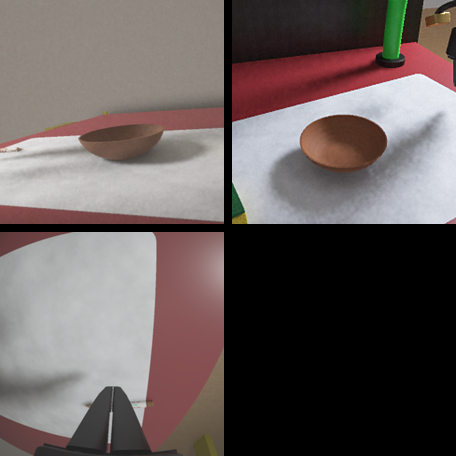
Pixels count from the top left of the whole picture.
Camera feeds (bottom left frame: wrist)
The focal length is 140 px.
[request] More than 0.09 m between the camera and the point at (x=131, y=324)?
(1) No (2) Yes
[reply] (2) Yes
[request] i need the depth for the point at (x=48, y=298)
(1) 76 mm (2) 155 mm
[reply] (2) 155 mm
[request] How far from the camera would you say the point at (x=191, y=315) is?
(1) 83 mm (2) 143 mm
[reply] (2) 143 mm
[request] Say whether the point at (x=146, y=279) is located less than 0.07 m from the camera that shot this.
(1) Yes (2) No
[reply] (2) No
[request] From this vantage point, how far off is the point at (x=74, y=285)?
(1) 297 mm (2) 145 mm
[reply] (2) 145 mm
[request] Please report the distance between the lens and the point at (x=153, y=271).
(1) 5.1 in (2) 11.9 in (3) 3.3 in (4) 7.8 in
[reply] (1) 5.1 in
